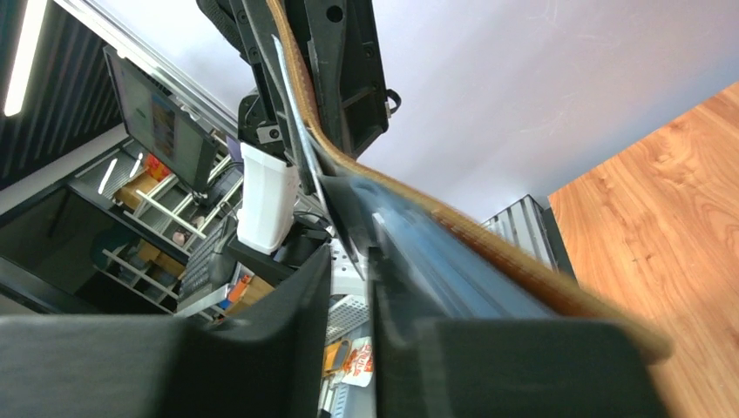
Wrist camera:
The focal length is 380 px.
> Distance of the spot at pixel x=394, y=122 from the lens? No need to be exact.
~2 feet.
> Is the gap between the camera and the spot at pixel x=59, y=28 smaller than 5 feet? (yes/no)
No.
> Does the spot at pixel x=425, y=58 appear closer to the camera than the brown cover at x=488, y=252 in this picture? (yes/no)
No.
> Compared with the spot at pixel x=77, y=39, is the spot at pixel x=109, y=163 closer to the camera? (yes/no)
No.
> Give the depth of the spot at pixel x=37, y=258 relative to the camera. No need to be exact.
~12 feet.
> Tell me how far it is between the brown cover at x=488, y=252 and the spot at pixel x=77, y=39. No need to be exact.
~14 feet.
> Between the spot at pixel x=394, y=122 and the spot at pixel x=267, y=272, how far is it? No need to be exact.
~1 foot.
